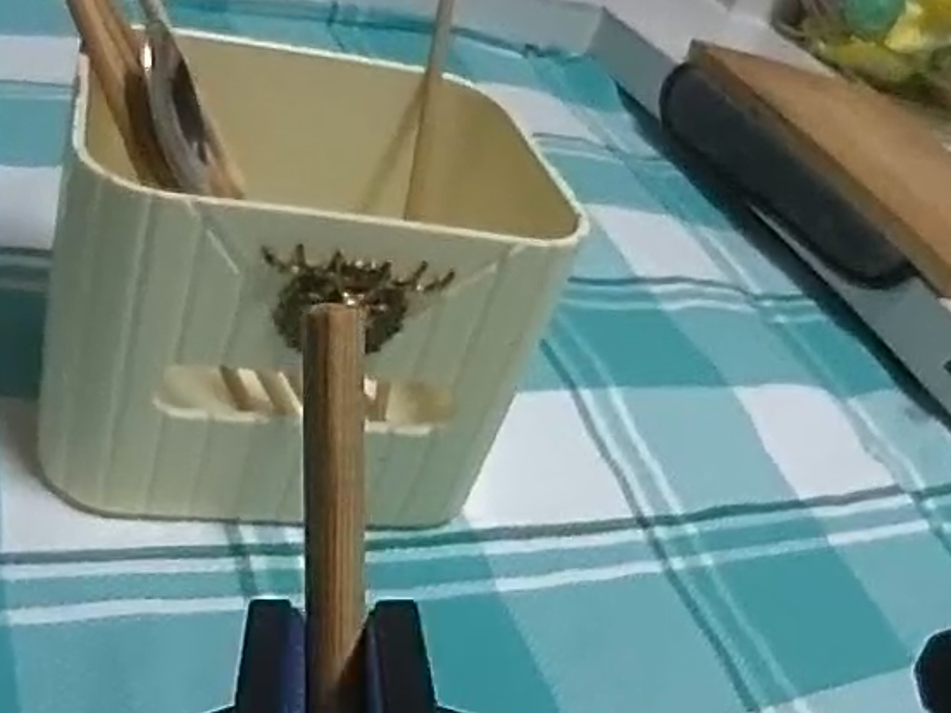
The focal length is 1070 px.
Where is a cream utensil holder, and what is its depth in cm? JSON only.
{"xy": [173, 291], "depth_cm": 29.8}
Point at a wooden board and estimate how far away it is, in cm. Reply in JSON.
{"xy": [948, 223], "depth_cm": 58.4}
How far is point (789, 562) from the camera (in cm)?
41.6
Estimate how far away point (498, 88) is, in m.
0.76
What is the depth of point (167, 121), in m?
0.34
